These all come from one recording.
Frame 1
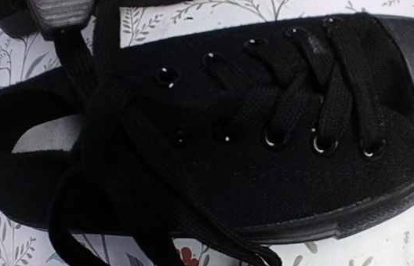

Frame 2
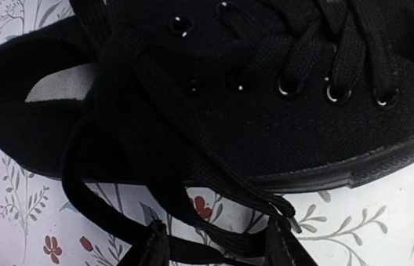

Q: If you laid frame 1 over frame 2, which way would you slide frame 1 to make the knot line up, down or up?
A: up
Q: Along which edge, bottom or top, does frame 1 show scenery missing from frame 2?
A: top
